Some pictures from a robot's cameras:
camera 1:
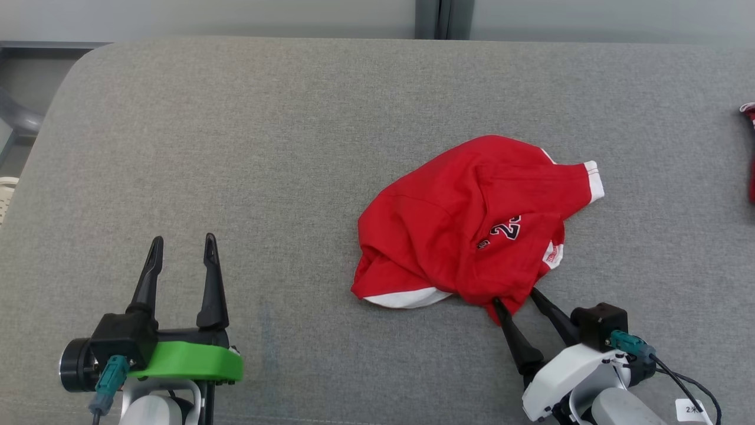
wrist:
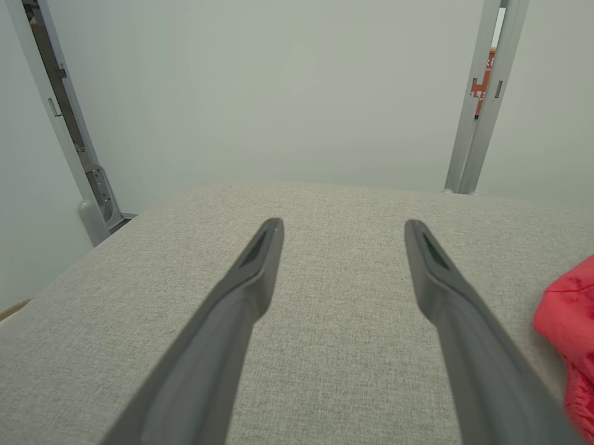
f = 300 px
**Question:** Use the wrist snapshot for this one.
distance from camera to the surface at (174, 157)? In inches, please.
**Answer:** 33.3 in

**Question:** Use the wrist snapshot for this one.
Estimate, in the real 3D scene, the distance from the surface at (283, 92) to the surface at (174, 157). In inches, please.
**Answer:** 14.1 in

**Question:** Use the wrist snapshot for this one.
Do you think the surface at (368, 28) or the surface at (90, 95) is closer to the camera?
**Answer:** The surface at (368, 28)

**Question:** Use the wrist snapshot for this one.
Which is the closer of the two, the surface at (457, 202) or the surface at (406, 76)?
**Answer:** The surface at (457, 202)

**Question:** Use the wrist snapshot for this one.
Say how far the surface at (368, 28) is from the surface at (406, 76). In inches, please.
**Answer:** 4.9 in

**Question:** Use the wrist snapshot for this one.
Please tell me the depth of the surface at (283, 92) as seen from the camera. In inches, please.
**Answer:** 27.0 in

